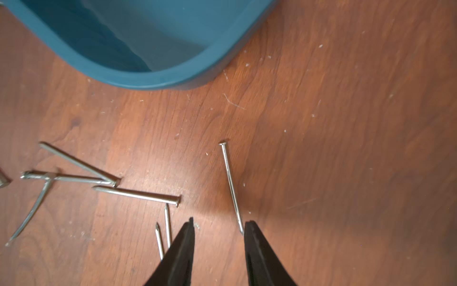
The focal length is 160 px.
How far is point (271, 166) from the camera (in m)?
0.128
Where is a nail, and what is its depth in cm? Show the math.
Pixel: (222, 144)
Endpoints: (222, 142), (243, 231)
Span in the image = sqrt((243 - 222)^2 + (231 - 142)^2) = 91 px
True span: about 7.1 cm
Distance from the camera = focal length * true span / span in the image = 160 * 7.1 / 91 = 12.5 cm
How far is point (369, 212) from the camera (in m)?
0.130
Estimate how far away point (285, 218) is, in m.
0.132
